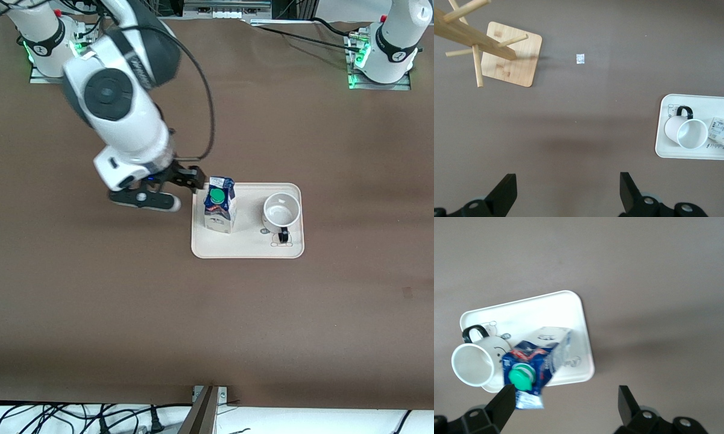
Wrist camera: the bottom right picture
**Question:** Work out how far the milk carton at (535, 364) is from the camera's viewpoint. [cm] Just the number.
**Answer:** 23.5

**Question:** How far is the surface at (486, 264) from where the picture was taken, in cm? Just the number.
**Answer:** 40.4

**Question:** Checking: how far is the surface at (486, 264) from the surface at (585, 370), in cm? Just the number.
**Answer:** 34.1

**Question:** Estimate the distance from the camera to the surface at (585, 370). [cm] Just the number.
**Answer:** 41.8

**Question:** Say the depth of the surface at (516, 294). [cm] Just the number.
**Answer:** 41.0

